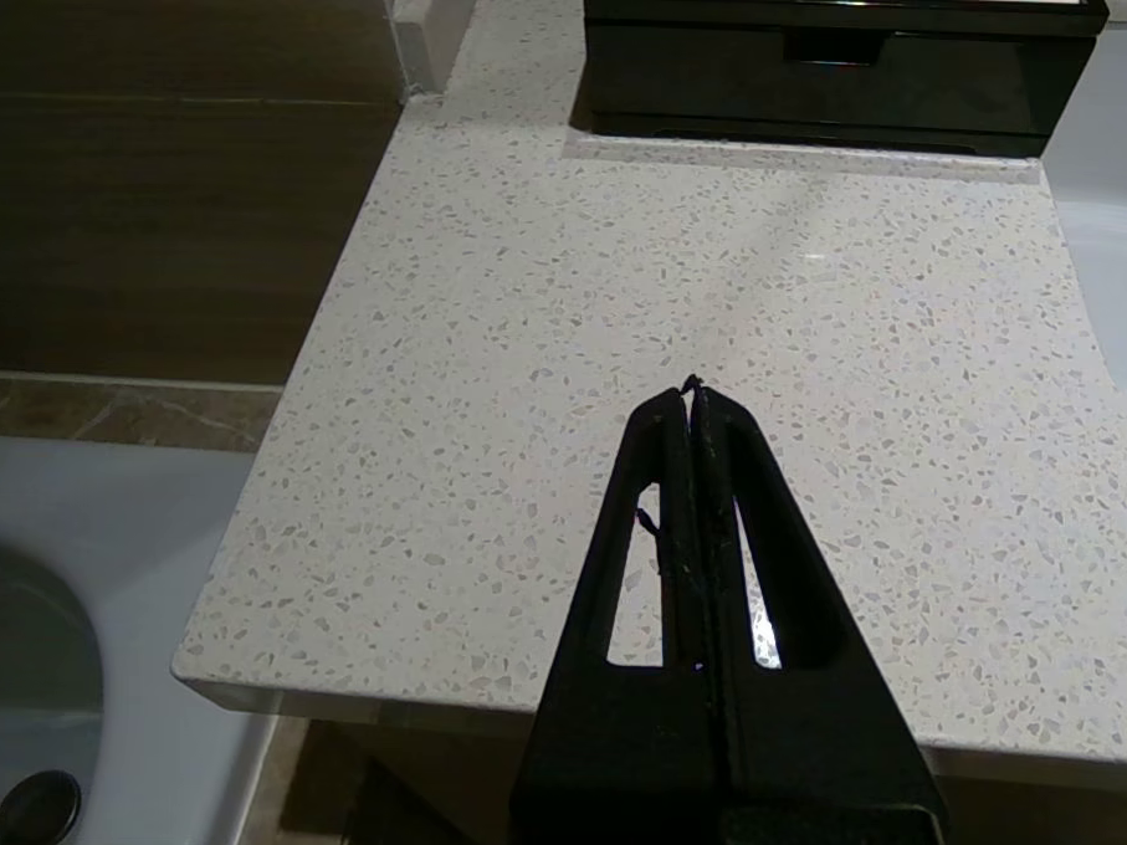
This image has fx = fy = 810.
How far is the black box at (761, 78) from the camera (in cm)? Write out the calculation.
Real span ≈ 21.7 cm
Opposite edges: (584, 78), (1077, 78)
Span in pixels = 1077 − 584 = 493 px
Depth = focal length × real span / span in pixels = 810 × 21.7 / 493 = 35.7 cm
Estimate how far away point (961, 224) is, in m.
0.357
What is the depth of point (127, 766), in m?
0.464
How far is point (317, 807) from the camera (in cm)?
46.8
